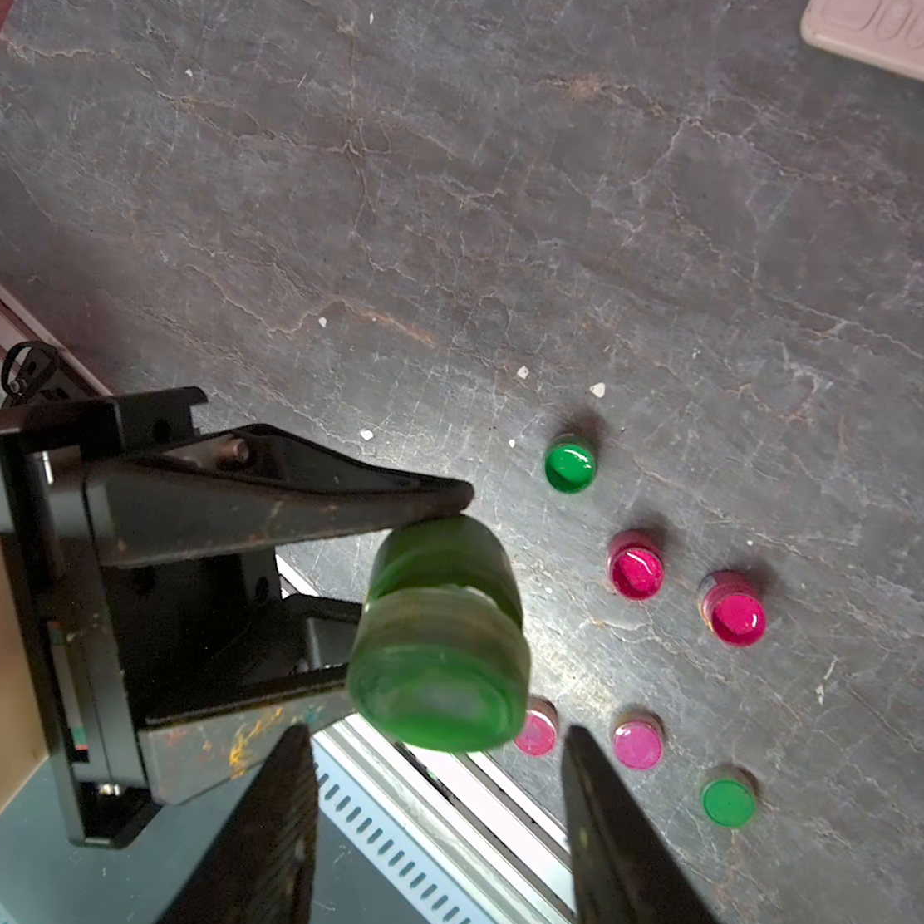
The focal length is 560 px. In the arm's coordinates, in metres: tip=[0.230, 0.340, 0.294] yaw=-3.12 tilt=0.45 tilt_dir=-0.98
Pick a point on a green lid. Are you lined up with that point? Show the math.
Green lid: at (571, 461)
Going straight down, the gripper lands at: (454, 741)
Error right in the image ≈ 0.012 m
Error up in the image ≈ 0.022 m
Image right, in the arm's axes = (cos(yaw), sin(yaw)) = (cos(-3.12), sin(-3.12)) = (-1.000, -0.022)
Image up, in the arm's axes = (-sin(yaw), cos(yaw)) = (0.022, -1.000)
Move = error right · image right + error up · image up = 0.012 · (-1.000, -0.022) + 0.022 · (0.022, -1.000) = (-0.012, -0.022) m
New position = tip + move = (0.230, 0.340) + (-0.012, -0.022) = (0.218, 0.318) m
Length of the move = √((-0.012)² + (-0.022)²) = 0.025 m
Lined up (within 0.02 m)? 0.025 ≥ 0.02, so no
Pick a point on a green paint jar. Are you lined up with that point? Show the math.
Green paint jar: at (438, 672)
Going straight down, the gripper lands at: (454, 741)
Error right in the image ≈ -0.003 m
Error up in the image ≈ 0.013 m
Image right, in the arm's axes = (cos(yaw), sin(yaw)) = (cos(-3.12), sin(-3.12)) = (-1.000, -0.022)
Image up, in the arm's axes = (-sin(yaw), cos(yaw)) = (0.022, -1.000)
Move = error right · image right + error up · image up = -0.003 · (-1.000, -0.022) + 0.013 · (0.022, -1.000) = (0.003, -0.013) m
New position = tip + move = (0.230, 0.340) + (0.003, -0.013) = (0.233, 0.327) m
Length of the move = √(0.003² + (-0.013)²) = 0.013 m
Lined up (within 0.02 m)? 0.013 < 0.02, so yes
